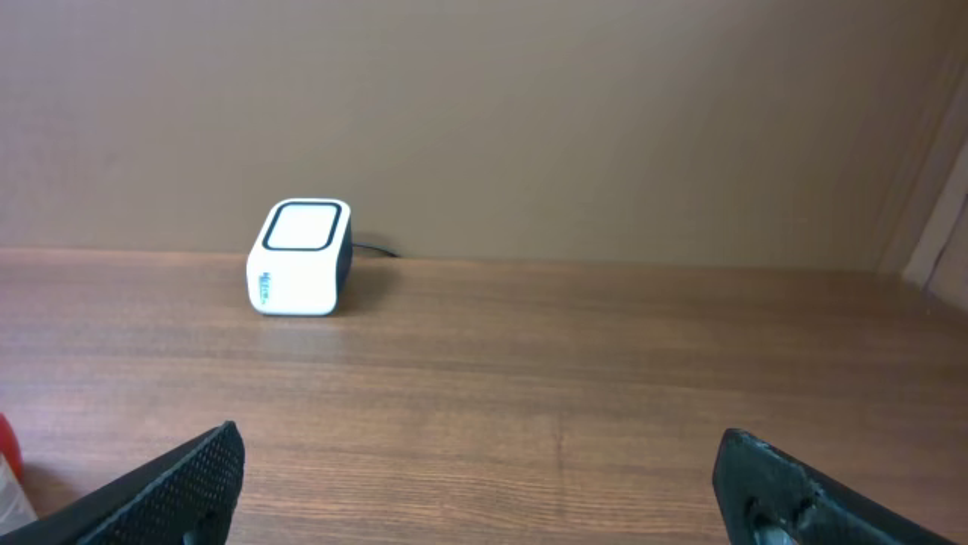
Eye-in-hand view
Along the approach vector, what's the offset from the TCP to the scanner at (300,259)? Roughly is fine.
around 37 cm
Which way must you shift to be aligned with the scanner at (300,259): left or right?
left
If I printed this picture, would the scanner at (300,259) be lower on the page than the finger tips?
no
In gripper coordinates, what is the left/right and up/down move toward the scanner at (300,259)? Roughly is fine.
left by 18 cm, down by 12 cm
